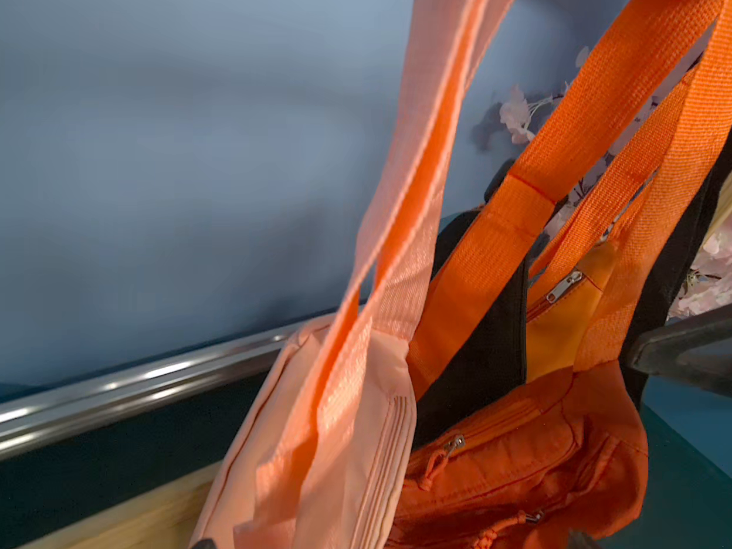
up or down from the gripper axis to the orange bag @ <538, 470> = down
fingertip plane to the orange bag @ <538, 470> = 149 millimetres
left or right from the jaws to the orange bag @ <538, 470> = right
